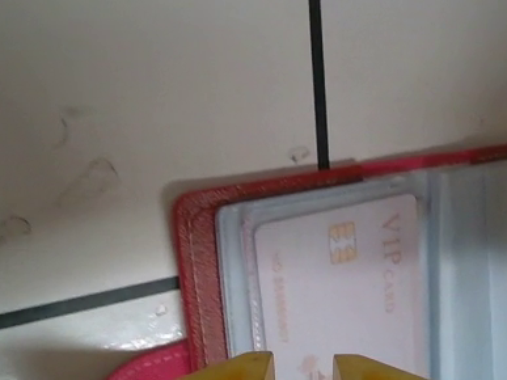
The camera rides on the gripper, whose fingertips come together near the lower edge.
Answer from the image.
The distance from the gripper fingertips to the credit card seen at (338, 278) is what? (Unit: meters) 0.061 m
